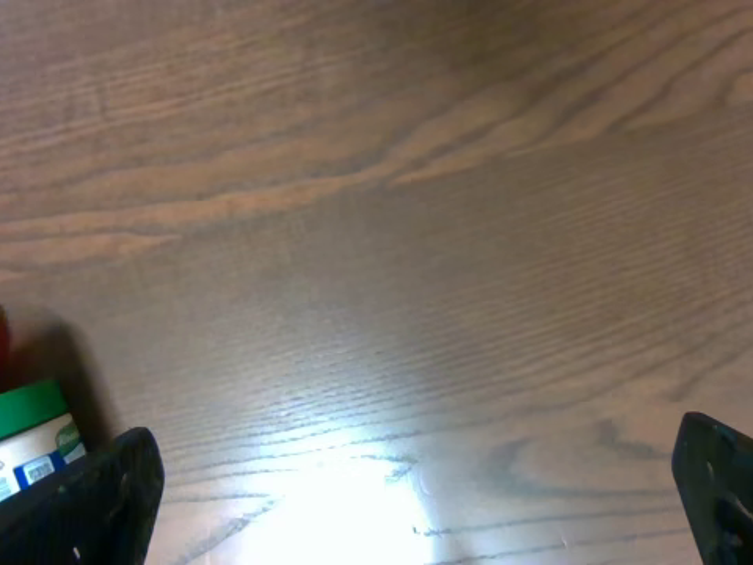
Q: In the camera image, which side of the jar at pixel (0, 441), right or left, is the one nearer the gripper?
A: Right.
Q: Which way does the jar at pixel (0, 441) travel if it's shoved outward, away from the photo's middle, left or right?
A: Left.
